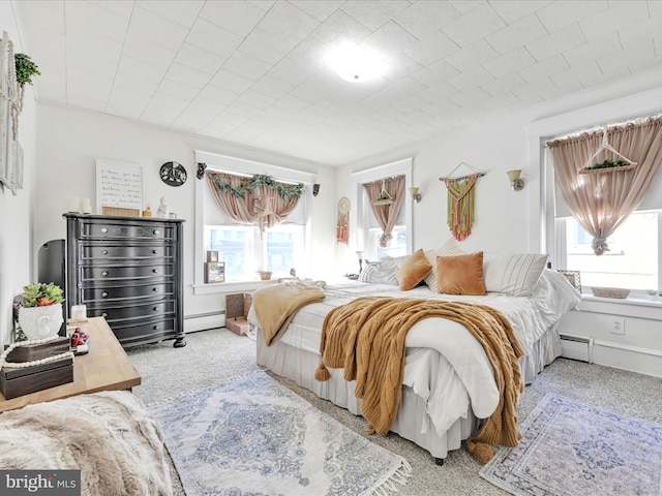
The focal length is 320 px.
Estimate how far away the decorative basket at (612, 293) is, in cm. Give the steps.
Edge pixels: (590, 289), (630, 292)
True size ≈ 37.0 cm
Apparent size = √((630 - 590)² + (292 - 289)²) = 40 px
Depth = focal length · true size / apparent size = 320 · 37.0 / 40 = 296.0 cm
